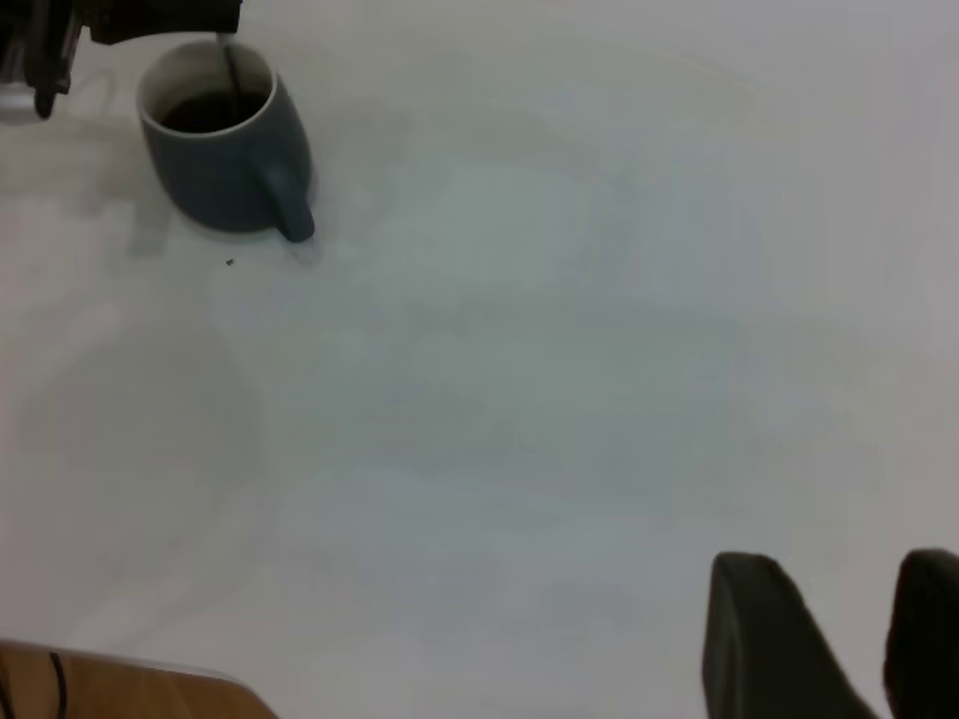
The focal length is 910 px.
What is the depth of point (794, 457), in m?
0.517
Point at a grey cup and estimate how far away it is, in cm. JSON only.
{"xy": [237, 179], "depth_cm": 54.0}
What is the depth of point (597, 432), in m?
0.523
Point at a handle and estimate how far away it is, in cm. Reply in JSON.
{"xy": [274, 176], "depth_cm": 54.0}
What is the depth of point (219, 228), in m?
0.581
